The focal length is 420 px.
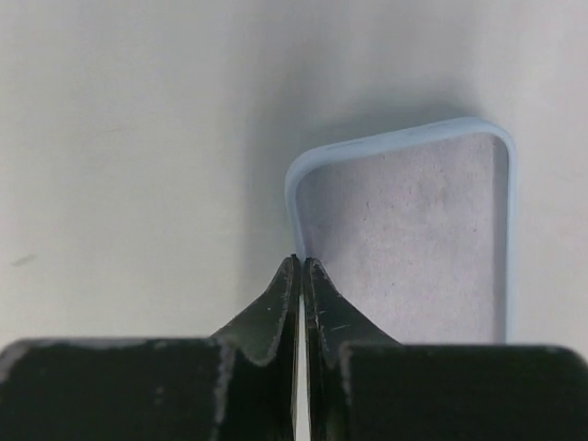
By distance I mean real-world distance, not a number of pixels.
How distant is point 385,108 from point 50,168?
121mm

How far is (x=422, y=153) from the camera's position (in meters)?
0.147

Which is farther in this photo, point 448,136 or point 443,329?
point 443,329

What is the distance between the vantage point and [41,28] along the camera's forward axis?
0.136 metres

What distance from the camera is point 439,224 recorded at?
0.518 feet

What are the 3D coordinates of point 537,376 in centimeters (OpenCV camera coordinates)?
(1.9, 1.2, 3.2)

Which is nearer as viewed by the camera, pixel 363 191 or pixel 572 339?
pixel 363 191

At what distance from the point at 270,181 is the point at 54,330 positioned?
0.109 m

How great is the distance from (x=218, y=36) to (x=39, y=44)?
0.059 m

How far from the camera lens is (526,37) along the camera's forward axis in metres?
0.136

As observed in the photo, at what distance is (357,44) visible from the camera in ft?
0.449

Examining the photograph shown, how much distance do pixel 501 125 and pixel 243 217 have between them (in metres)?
0.099

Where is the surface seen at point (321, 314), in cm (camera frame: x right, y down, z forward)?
(0.6, 2.1, 9.3)

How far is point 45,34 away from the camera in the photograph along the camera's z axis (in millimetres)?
136

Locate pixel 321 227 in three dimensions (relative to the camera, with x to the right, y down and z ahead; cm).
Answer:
(1.0, 0.3, 15.6)

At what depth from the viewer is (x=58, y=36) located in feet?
0.448

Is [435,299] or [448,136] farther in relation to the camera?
[435,299]

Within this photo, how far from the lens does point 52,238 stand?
15.9cm

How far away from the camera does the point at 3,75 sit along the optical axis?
0.461ft

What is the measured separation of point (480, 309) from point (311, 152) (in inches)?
3.84

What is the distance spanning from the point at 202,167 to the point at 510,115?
111 mm
